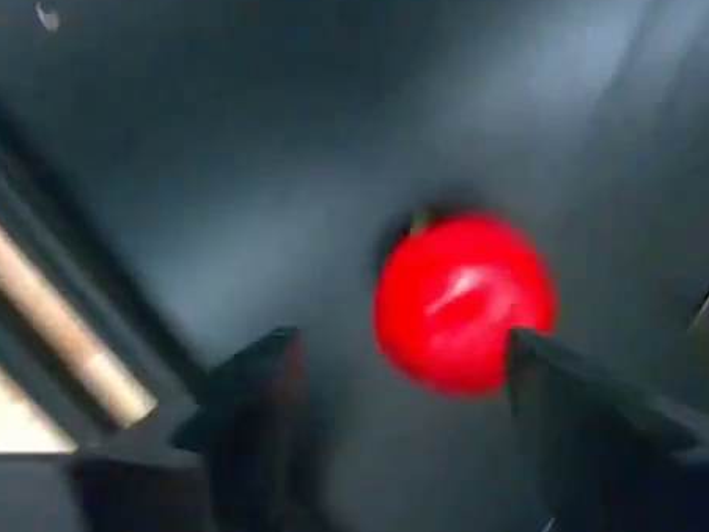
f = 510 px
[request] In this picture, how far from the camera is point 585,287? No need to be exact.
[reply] approx. 0.23 m
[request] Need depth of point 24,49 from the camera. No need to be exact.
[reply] approx. 0.21 m
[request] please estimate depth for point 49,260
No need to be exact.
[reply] approx. 0.24 m
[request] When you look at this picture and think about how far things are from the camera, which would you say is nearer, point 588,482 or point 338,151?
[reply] point 588,482
